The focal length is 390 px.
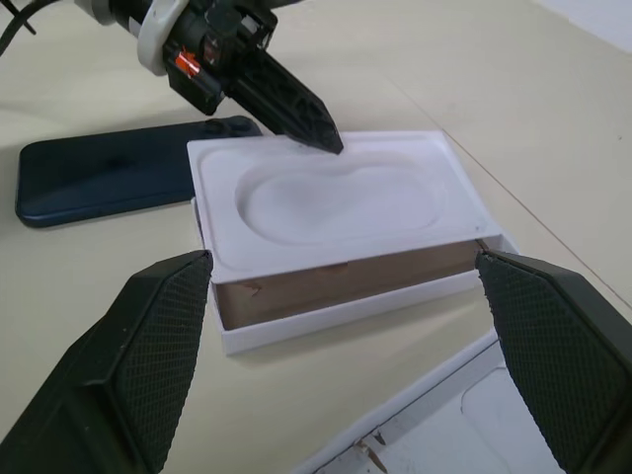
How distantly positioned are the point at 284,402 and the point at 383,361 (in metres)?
0.052

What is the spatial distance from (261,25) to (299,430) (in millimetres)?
201

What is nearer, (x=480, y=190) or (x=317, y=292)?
(x=317, y=292)

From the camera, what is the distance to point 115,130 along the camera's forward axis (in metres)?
0.297

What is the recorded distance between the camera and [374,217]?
0.745 ft

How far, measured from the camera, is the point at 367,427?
0.169m

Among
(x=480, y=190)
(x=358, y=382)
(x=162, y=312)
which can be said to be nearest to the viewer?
(x=162, y=312)

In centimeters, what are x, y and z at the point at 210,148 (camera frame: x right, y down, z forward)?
(-5.8, -5.1, 22.4)

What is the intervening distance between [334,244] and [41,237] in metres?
0.171

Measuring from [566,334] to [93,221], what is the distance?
246 millimetres

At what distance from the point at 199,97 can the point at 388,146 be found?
0.400 feet

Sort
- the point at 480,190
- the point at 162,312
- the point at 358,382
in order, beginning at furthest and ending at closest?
the point at 480,190
the point at 358,382
the point at 162,312

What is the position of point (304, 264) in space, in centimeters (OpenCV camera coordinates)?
(-0.3, 1.4, 20.2)

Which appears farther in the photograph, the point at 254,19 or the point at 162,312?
the point at 254,19

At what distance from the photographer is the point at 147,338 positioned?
0.214ft

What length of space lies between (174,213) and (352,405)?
0.500 ft

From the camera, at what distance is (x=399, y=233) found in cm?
22.3

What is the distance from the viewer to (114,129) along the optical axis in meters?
0.298

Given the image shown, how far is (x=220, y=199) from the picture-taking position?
20.8cm

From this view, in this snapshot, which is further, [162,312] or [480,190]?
[480,190]

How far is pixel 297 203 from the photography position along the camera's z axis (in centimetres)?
22.3

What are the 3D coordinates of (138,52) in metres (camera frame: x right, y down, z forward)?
(-0.091, -0.097, 0.204)

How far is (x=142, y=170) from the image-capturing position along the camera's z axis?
0.848 feet
